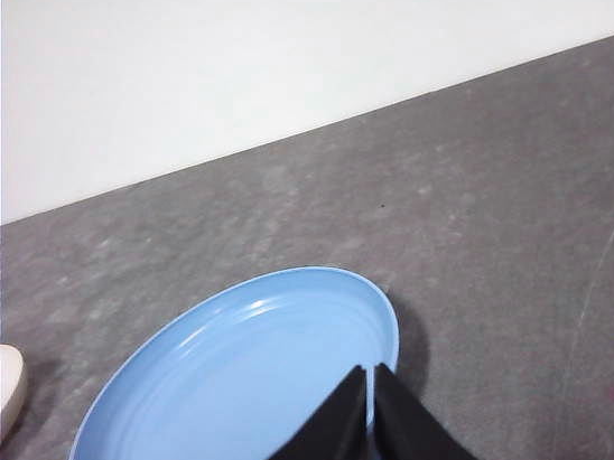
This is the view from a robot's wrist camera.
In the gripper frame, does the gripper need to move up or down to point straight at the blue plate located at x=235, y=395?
It's down in the gripper's frame.

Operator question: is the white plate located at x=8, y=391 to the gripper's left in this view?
Yep

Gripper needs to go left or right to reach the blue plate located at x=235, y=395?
Left, that's it.

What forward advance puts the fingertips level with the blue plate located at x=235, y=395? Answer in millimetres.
155 mm.

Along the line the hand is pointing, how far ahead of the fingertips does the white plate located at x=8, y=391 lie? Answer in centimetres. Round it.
That'd be 20 cm.

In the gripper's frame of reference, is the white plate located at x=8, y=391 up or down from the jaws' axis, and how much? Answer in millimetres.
You'd move 150 mm down.

